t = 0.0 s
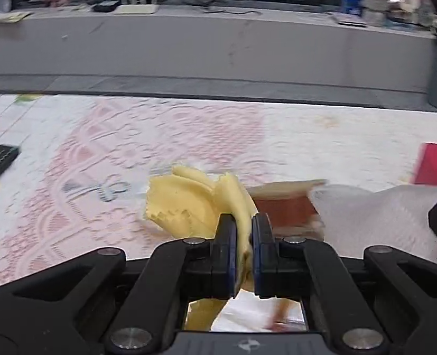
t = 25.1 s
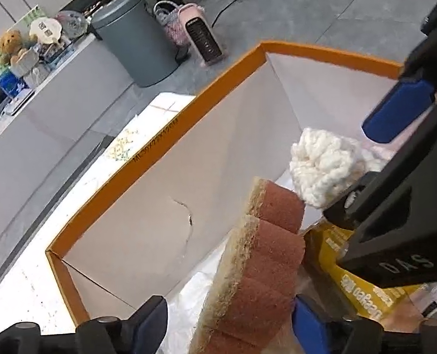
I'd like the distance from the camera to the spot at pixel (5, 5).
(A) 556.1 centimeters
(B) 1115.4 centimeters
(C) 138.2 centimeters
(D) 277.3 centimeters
C
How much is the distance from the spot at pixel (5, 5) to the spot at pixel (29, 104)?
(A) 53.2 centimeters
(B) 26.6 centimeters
A
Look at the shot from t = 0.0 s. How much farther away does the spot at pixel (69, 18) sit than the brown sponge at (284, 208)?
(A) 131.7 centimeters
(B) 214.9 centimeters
A
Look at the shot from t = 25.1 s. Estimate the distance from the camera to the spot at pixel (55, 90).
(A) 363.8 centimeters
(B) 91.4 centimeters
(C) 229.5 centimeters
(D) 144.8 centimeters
D
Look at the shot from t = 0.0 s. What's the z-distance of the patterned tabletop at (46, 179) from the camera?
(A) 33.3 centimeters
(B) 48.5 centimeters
B
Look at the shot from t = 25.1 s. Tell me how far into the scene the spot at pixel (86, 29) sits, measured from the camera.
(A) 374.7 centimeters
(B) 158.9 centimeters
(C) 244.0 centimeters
B
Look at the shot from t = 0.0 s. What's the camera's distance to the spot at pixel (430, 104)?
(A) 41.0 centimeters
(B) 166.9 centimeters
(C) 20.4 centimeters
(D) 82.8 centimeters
B
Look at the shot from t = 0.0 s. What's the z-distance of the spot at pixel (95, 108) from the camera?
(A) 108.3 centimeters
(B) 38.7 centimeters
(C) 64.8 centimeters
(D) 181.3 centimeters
C
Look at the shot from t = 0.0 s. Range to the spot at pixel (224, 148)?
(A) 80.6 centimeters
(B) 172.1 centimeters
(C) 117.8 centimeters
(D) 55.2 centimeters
D
